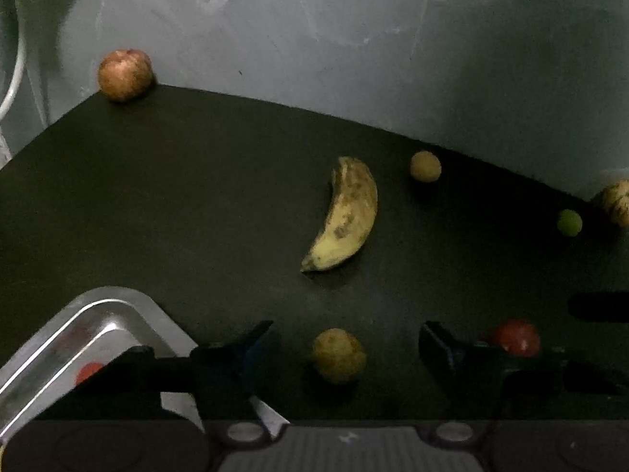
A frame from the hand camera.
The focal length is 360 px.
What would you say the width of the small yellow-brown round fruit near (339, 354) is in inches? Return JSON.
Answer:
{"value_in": 1.0}
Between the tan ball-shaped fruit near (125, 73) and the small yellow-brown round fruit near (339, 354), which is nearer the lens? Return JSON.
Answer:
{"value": "small yellow-brown round fruit"}
